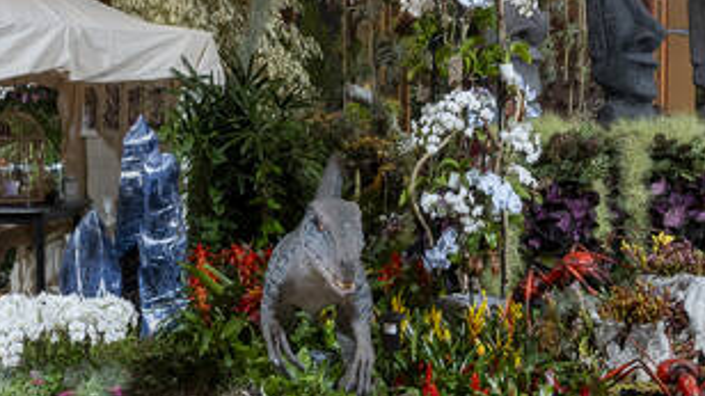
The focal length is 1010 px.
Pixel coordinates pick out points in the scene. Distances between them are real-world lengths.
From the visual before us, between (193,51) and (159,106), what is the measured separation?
47.9 inches

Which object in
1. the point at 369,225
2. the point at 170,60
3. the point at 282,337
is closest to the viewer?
the point at 282,337

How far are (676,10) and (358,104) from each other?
12.7m

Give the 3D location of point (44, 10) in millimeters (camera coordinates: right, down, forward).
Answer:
(-1717, -1060, 5745)

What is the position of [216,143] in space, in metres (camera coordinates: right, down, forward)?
(-0.65, -0.27, 4.91)

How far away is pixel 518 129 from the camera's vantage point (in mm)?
4191

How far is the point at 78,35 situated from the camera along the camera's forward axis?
228 inches

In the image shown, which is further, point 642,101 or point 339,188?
point 642,101

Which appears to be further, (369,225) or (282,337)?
(369,225)

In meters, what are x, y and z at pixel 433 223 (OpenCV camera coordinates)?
(0.35, 0.10, 4.35)

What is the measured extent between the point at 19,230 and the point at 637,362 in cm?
422

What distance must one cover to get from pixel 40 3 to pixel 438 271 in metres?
2.94

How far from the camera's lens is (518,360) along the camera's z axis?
400 cm

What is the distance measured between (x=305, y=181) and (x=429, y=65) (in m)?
0.94

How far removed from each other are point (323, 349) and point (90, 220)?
2415 mm

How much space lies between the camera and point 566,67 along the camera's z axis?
1003cm

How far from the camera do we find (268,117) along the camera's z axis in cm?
499

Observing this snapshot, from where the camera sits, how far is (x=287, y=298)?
12.7ft

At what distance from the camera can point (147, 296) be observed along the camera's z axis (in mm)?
5844

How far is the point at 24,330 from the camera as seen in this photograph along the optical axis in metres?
4.79

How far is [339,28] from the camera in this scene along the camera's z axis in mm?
12661

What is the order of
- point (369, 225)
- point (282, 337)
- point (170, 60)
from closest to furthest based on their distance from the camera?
point (282, 337)
point (369, 225)
point (170, 60)

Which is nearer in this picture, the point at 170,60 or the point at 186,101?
the point at 186,101
